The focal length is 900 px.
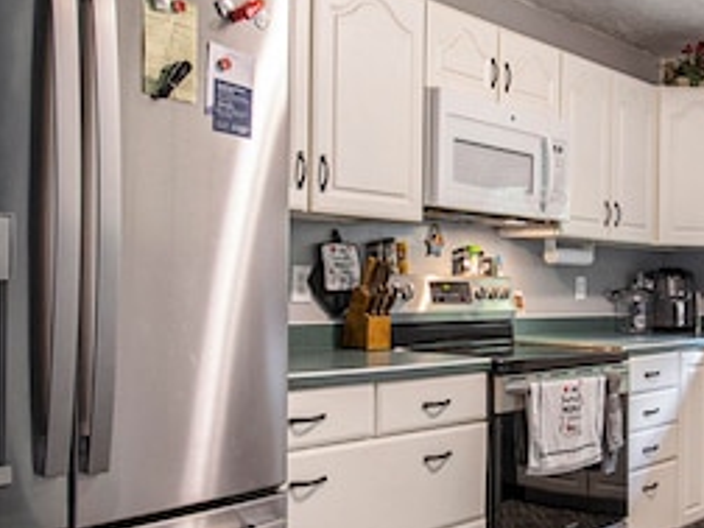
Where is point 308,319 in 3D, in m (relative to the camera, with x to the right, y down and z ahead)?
(-0.13, 0.19, 3.10)

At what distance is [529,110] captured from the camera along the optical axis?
3.40 m

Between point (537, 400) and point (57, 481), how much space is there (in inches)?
60.7

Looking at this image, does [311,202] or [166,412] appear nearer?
[166,412]

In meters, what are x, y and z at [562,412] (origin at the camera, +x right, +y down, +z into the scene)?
(0.67, 0.47, 2.79)

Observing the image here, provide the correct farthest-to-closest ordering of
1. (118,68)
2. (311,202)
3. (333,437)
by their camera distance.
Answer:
(311,202)
(333,437)
(118,68)

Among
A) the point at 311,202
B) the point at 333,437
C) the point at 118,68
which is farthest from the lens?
the point at 311,202

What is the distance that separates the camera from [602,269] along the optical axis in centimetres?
433

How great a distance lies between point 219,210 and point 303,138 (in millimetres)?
977

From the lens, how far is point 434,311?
3212mm

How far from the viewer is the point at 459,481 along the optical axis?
262 cm

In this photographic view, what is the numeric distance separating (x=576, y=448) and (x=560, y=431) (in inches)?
4.3

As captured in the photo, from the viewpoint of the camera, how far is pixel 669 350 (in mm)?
3473

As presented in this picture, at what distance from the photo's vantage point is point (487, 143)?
3214 mm

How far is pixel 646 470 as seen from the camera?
3.35 metres

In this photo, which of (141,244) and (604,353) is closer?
(141,244)

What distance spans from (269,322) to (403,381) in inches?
27.5

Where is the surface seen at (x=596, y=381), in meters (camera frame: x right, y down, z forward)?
(0.82, 0.39, 2.92)

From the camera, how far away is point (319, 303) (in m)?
3.13

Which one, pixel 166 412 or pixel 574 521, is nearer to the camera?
pixel 166 412

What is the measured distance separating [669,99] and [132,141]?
3.09 metres

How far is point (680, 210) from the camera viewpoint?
4071 mm

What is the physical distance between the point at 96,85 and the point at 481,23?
1.93 metres
